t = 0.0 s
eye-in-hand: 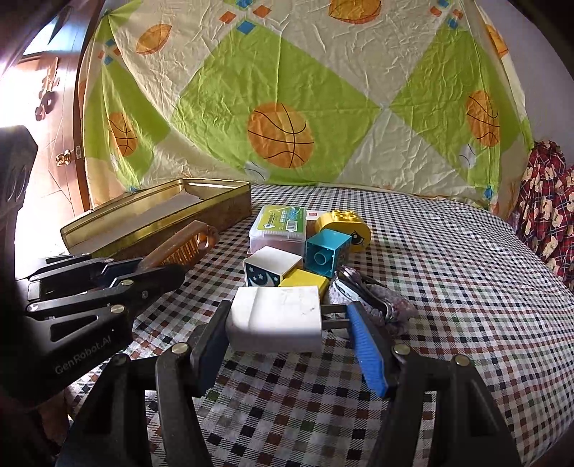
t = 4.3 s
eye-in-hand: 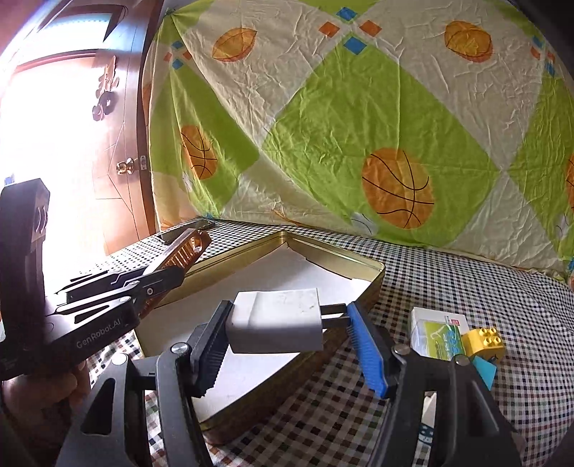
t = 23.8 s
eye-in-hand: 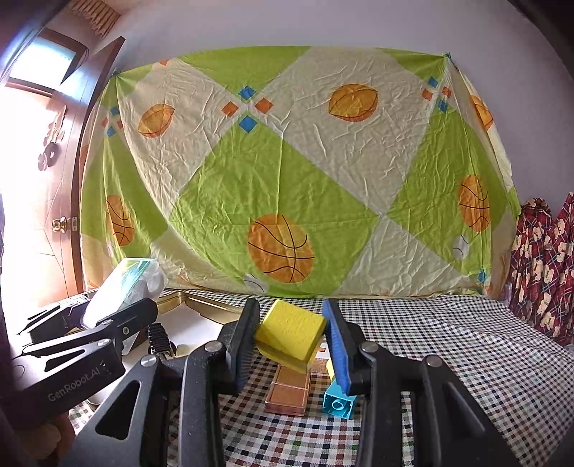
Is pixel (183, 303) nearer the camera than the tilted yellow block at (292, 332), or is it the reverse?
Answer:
For pixel (183, 303) versus the tilted yellow block at (292, 332), closer to the camera is the tilted yellow block at (292, 332).
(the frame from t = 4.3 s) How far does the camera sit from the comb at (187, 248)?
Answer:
Looking through the camera, the comb at (187, 248) is about 17.7 cm away.
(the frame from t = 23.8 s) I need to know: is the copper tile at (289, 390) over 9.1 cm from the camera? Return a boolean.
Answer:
True
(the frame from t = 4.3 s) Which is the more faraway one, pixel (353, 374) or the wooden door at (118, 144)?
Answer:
Out of pixel (353, 374) and the wooden door at (118, 144), the one further from the camera is the wooden door at (118, 144).
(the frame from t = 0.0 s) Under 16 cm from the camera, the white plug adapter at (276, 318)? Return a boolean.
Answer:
True
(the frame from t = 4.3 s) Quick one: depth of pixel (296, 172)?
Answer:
The camera depth at pixel (296, 172) is 46.6 cm.
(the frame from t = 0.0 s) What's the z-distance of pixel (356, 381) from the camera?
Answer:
Looking through the camera, pixel (356, 381) is about 10.9 cm away.
